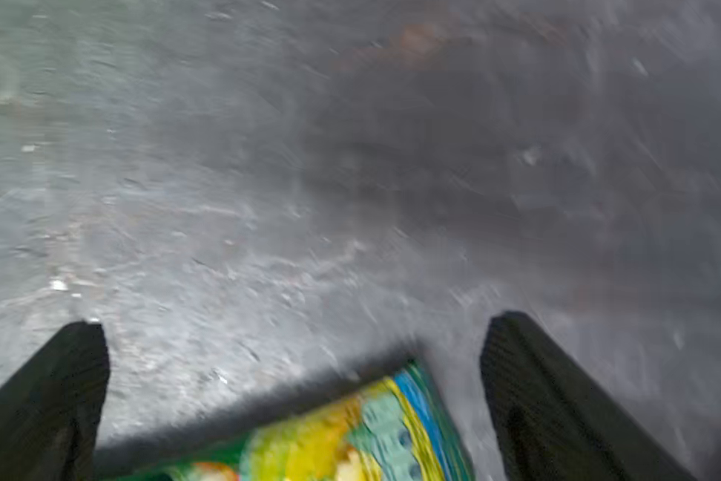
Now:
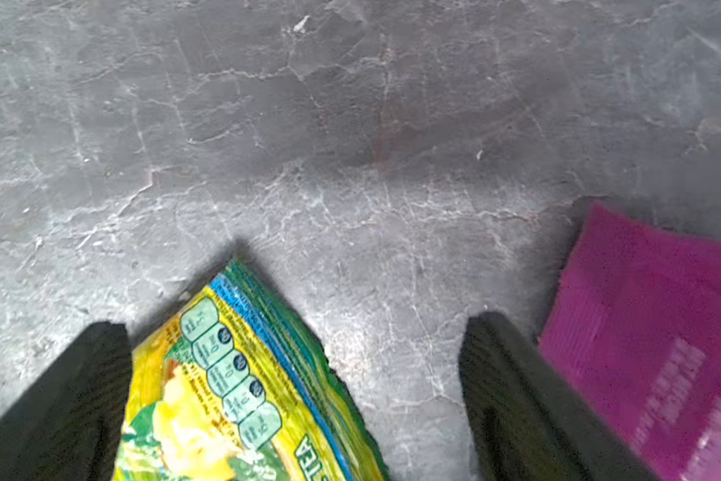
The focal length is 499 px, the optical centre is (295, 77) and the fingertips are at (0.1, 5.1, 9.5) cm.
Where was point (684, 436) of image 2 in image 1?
out of view
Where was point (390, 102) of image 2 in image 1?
[601, 258]
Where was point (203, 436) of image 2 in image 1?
out of view
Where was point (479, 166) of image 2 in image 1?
[676, 351]
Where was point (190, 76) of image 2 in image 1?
[413, 169]
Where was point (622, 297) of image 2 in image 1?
out of view
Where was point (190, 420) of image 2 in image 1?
out of view
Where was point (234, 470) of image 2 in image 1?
out of view
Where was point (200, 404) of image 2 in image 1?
out of view
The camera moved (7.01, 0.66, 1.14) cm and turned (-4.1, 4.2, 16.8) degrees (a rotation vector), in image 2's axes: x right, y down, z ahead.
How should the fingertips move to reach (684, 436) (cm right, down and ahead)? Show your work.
In image 1: out of view, so can't triangulate
Estimated depth ≈ 10.8 cm
Right of the camera ≈ 8.5 cm
Down from the camera ≈ 7.3 cm
Offset = (right, down, depth) − fingertips = (8.5, 7.3, 10.8) − (0.1, 5.1, 9.5) = (8.4, 2.2, 1.3) cm
Would the fingertips close on that exact spot? no
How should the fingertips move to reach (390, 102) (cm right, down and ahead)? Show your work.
In image 1: (601, 258)
Lens distortion: small
Corrected for the turn = (601, 258) rotated by (4.1, -4.2, -16.8) degrees = (580, 128)
Shift in x = 580 − 390 = 190 px
Pixels from centre = 580 − 295 = 285 px
Depth = (focal length × move right − pixels from centre × move ahead) / shift = (499 × 7.01 − 285 × 1.14) / 190 = (3497.99 − 324.9) / 190 = 3173.09 / 190 = 16.7 cm
Right of the camera = (x − centre x) × depth / focal length = (390 − 295) × 16.7 / 499 = 3.2 cm
Down from the camera = (y − centre y) × depth / focal length = (102 − 77) × 16.7 / 499 = 0.8 cm
Offset = (right, down, depth) − fingertips = (3.2, 0.8, 16.7) − (0.1, 5.1, 9.5) = (3.1, -4.3, 7.2) cm
Would the fingertips close on that exact spot? no
